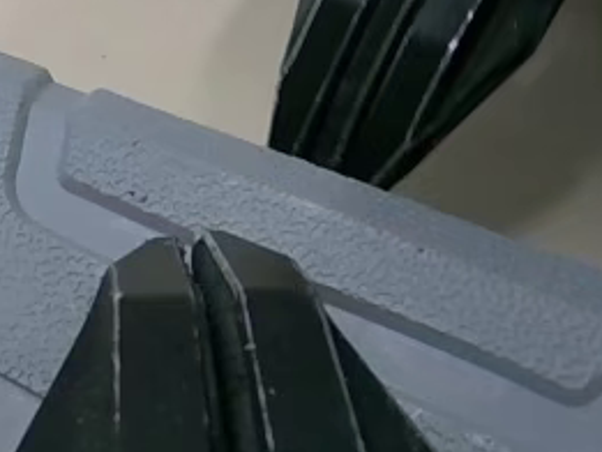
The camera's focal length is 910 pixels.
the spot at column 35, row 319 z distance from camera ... 9.8 cm.
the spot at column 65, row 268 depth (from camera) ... 10.3 cm.
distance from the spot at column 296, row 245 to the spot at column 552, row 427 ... 3.4 cm.
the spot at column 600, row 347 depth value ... 9.4 cm.
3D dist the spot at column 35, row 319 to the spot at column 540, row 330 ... 5.4 cm.
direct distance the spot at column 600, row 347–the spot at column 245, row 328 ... 3.9 cm.
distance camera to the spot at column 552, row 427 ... 9.0 cm.
